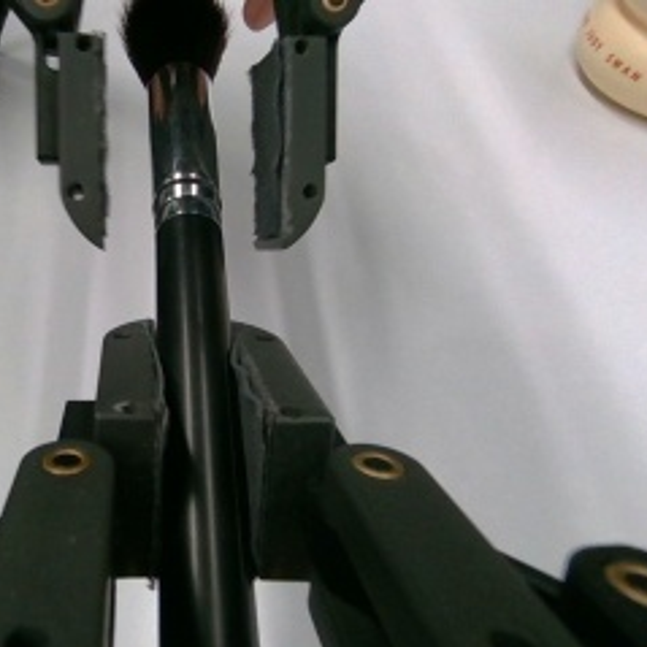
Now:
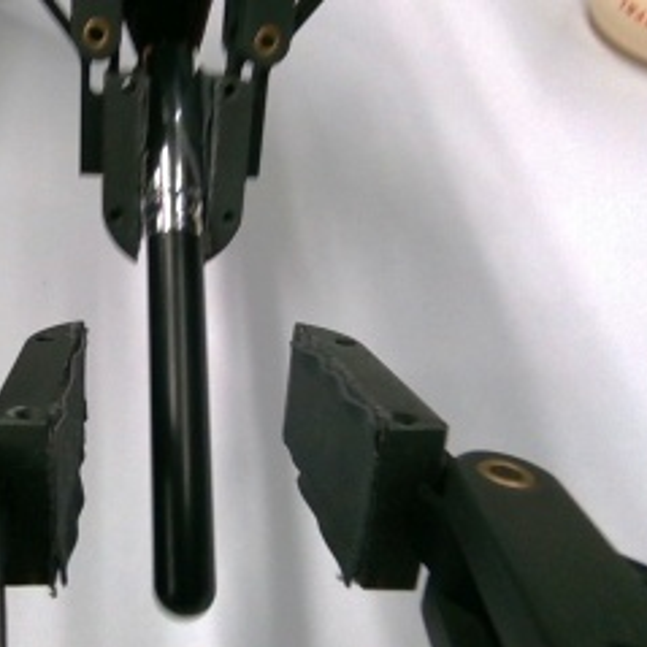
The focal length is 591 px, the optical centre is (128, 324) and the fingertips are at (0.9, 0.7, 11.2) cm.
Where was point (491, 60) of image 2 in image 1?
[484, 110]
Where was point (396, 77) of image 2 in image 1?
[392, 124]
